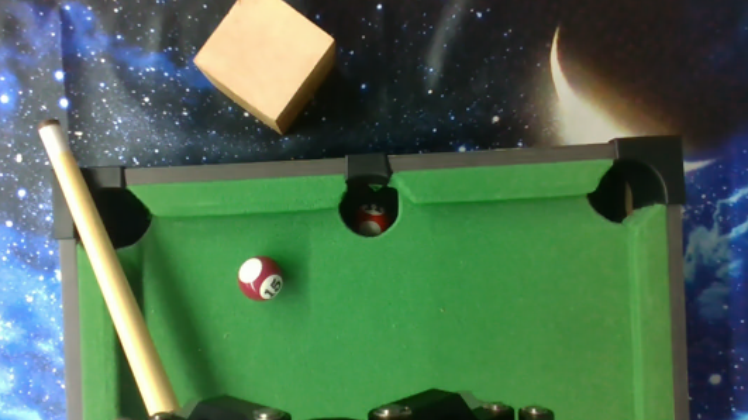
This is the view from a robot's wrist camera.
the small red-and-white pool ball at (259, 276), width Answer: about 0.023 m
